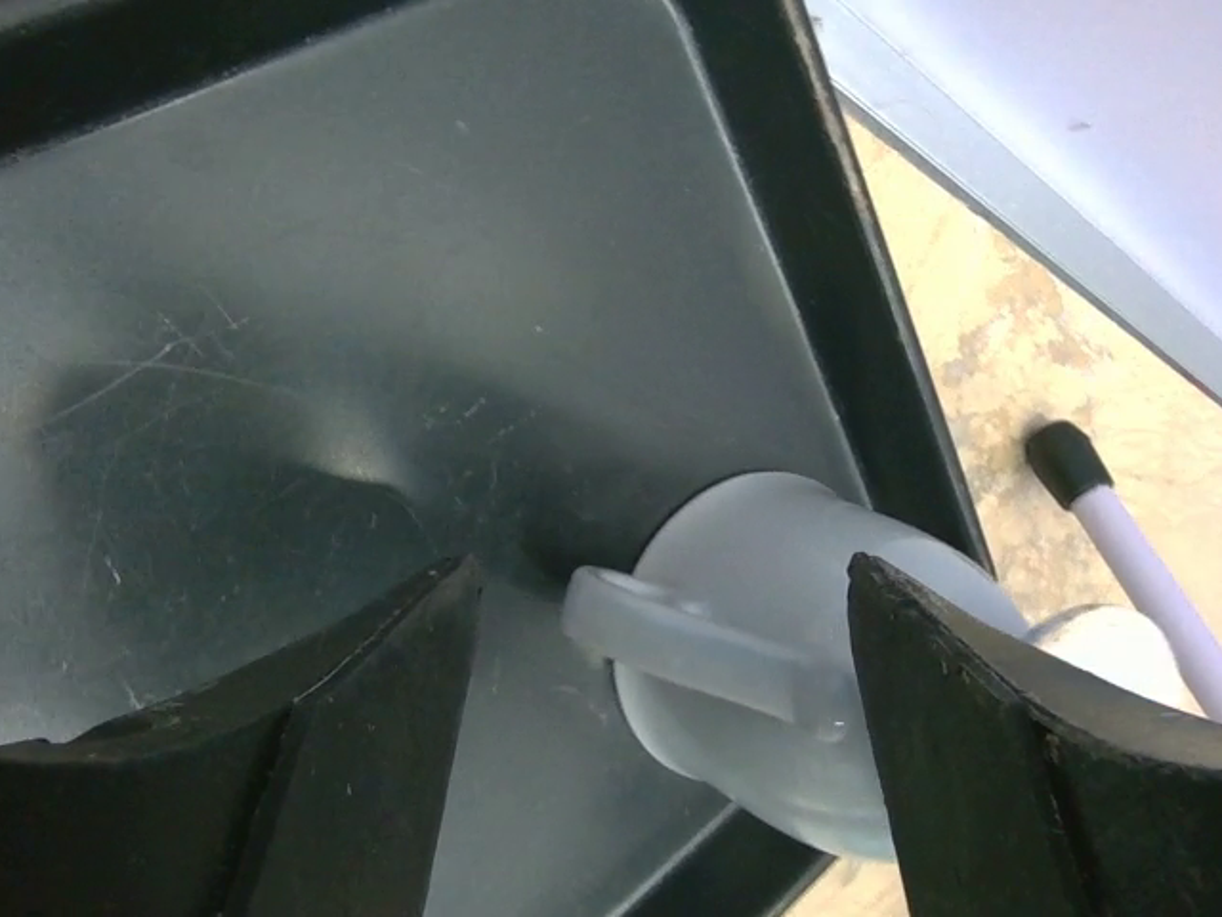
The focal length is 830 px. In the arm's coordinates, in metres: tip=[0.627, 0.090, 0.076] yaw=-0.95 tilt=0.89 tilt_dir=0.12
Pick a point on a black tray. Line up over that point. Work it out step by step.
Black tray: at (352, 287)
Spot straight below the gripper: (543, 570)
Error right in the image: about -0.042 m
Error up in the image: about 0.062 m
Image right, in the arm's axes = (cos(yaw), sin(yaw)) = (cos(-0.95), sin(-0.95)) = (0.582, -0.813)
Image up, in the arm's axes = (-sin(yaw), cos(yaw)) = (0.813, 0.582)
Move = error right * image right + error up * image up = -0.042 * (0.582, -0.813) + 0.062 * (0.813, 0.582) = (0.026, 0.070) m
Target = tip + move = (0.627, 0.090) + (0.026, 0.070) = (0.653, 0.160) m
Distance to move = sqrt(0.026^2 + 0.070^2) = 0.075 m
Lined up already (within 0.02 m)? 0.075 >= 0.02, so no
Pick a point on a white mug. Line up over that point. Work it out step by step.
White mug: at (716, 629)
Spot straight below the gripper: (543, 570)
Error right in the image: about 0.021 m
Error up in the image: about -0.008 m
Image right, in the arm's axes = (cos(yaw), sin(yaw)) = (cos(-0.95), sin(-0.95)) = (0.582, -0.813)
Image up, in the arm's axes = (-sin(yaw), cos(yaw)) = (0.813, 0.582)
Move = error right * image right + error up * image up = 0.021 * (0.582, -0.813) + (-0.008) * (0.813, 0.582) = (0.006, -0.022) m
Target = tip + move = (0.627, 0.090) + (0.006, -0.022) = (0.633, 0.068) m
Distance to move = sqrt(0.006^2 + (-0.022)^2) = 0.023 m
Lined up already (within 0.02 m)? 0.023 >= 0.02, so no
